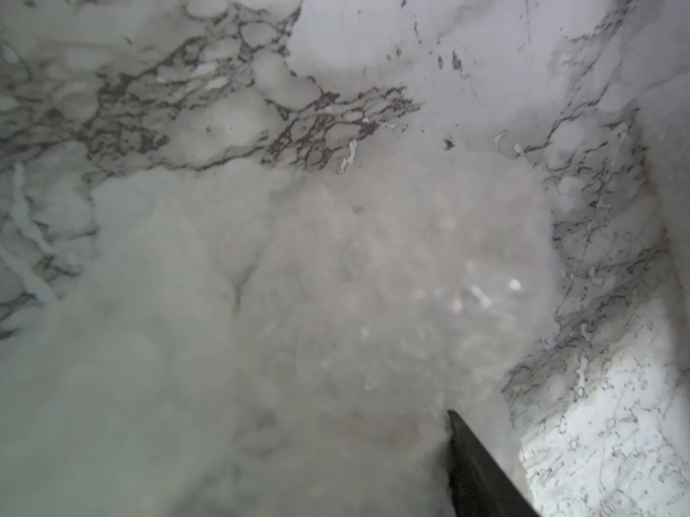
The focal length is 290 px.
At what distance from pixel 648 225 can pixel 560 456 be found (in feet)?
0.407

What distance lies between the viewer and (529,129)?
0.435 feet

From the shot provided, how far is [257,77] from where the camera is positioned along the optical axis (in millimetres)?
102

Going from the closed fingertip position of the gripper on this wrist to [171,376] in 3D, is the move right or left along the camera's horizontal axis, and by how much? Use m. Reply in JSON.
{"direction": "left", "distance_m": 0.059}

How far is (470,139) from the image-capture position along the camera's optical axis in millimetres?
125

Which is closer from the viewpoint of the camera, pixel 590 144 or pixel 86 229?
pixel 86 229

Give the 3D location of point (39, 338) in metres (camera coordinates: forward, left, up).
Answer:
(0.087, 0.093, -0.023)

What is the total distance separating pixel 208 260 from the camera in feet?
0.323

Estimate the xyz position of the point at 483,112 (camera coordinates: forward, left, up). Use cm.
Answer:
(12.6, -6.0, 5.9)

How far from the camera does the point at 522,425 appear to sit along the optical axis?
140mm

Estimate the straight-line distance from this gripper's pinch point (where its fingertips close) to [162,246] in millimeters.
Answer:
82

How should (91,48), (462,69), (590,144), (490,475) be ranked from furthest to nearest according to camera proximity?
1. (590,144)
2. (462,69)
3. (91,48)
4. (490,475)

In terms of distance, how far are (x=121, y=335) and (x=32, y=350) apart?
0.023 metres

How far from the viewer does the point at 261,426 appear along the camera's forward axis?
0.331 ft

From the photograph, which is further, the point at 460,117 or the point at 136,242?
the point at 460,117

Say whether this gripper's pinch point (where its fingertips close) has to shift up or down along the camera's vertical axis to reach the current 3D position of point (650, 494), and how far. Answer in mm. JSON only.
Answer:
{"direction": "down", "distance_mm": 78}

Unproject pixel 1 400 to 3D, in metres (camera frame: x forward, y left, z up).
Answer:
(0.085, 0.103, -0.040)

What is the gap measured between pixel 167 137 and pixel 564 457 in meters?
0.224

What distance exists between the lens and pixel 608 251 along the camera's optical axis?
0.148 m

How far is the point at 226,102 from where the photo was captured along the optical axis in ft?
0.327

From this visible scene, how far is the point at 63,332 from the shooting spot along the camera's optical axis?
0.089m

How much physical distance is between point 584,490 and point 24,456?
0.244m

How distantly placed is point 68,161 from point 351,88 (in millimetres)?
96

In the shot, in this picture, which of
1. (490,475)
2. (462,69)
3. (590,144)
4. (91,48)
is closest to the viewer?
(490,475)

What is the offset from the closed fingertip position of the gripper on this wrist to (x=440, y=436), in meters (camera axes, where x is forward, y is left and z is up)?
(-0.010, -0.028, 0.002)
